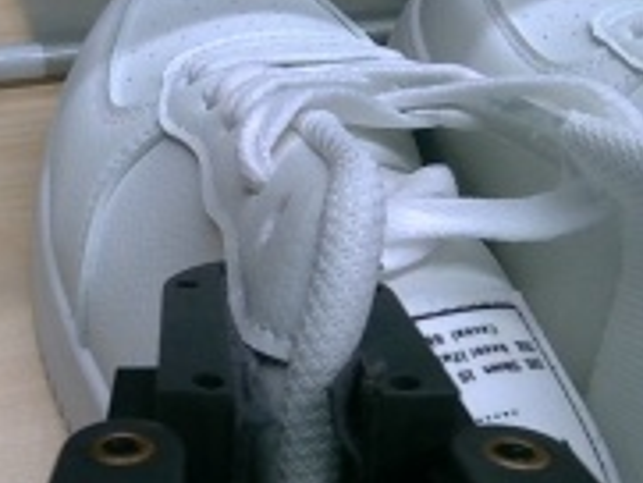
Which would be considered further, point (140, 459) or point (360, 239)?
point (360, 239)

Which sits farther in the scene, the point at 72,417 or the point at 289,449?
the point at 72,417

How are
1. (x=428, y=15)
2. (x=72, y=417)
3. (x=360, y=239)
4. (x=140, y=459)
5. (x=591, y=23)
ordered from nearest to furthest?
(x=140, y=459) < (x=360, y=239) < (x=72, y=417) < (x=591, y=23) < (x=428, y=15)

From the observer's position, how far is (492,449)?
7.4 cm

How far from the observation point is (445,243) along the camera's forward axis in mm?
138

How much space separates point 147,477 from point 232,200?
0.232ft

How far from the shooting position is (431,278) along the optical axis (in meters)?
0.131

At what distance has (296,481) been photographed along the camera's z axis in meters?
0.084

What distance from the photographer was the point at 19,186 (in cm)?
22.3

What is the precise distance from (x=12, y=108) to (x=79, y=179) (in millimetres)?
93

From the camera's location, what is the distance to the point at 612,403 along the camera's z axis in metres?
0.124

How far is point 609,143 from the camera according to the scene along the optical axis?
0.345 ft

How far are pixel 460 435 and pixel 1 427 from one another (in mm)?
129

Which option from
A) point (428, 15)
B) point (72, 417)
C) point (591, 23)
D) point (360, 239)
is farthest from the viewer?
point (428, 15)

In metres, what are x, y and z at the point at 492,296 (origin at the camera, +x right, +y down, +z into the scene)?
(0.028, 0.009, 0.134)

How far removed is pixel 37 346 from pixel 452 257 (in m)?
0.106

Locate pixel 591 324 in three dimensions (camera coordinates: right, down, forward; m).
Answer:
(0.042, 0.014, 0.130)

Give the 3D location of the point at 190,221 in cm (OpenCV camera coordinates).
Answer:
(-2.5, -0.4, 14.3)

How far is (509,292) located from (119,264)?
0.251 feet

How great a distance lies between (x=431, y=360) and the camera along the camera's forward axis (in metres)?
0.084

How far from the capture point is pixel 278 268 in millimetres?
101

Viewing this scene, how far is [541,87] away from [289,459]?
0.071 metres

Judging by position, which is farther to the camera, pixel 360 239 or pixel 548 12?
pixel 548 12
